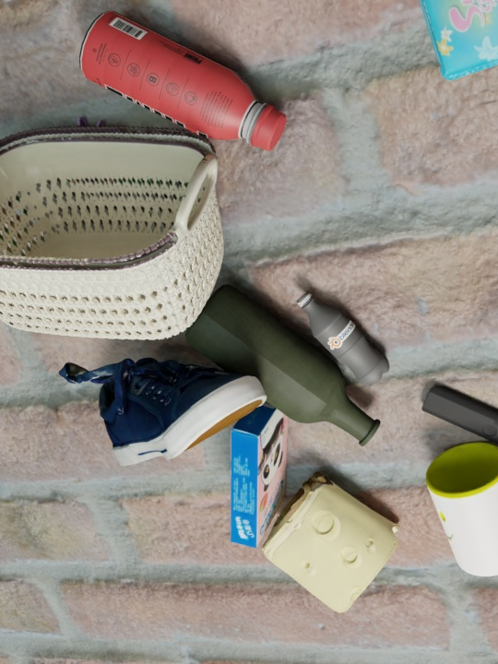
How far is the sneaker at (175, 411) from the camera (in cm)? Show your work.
Edges: (59, 371), (265, 400)
True span parallel to the image plane ≈ 20.4 cm
Span in the image = sqrt((265 - 59)^2 + (400 - 371)^2) = 208 px
Focal length ≈ 850 px
Depth = focal length * true span / span in the image = 850 * 20.4 / 208 = 83.4 cm
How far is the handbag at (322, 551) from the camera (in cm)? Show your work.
Edges: (283, 510), (375, 578)
True span parallel to the image plane ≈ 12.4 cm
Span in the image = sqrt((375 - 283)^2 + (578 - 510)^2) = 114 px
Depth = focal length * true span / span in the image = 850 * 12.4 / 114 = 92.5 cm
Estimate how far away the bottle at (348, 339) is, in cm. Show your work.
Edges: (303, 294), (379, 381)
True span parallel to the image plane ≈ 11.2 cm
Span in the image = sqrt((379 - 303)^2 + (381 - 294)^2) = 116 px
Depth = focal length * true span / span in the image = 850 * 11.2 / 116 = 82.1 cm
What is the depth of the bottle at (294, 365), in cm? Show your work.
Edges: (203, 308), (374, 433)
True span parallel to the image plane ≈ 20.9 cm
Span in the image = sqrt((374 - 203)^2 + (433 - 308)^2) = 212 px
Depth = focal length * true span / span in the image = 850 * 20.9 / 212 = 83.8 cm
